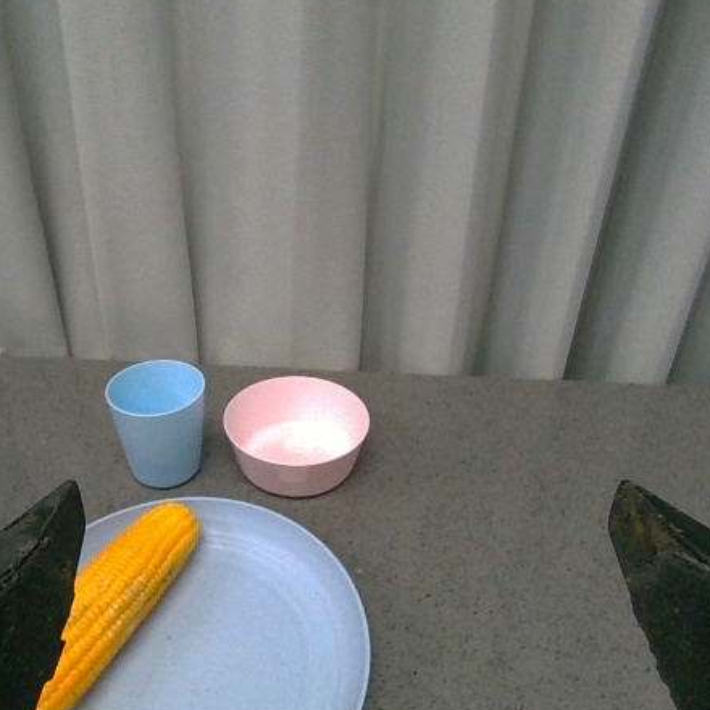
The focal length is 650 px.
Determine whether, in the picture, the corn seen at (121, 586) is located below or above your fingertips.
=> below
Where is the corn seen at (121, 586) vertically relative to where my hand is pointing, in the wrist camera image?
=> 24.2 cm down
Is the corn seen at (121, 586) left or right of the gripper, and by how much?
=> 10.4 cm to the left
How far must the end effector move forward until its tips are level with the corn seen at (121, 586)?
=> 18.5 cm
